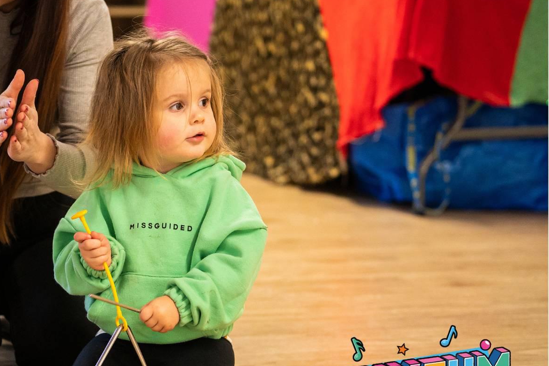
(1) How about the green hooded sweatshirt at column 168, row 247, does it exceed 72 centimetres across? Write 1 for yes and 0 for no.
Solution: 0
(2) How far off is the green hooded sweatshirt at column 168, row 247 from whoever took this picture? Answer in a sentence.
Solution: The camera is separated from the green hooded sweatshirt at column 168, row 247 by 221.8 centimetres.
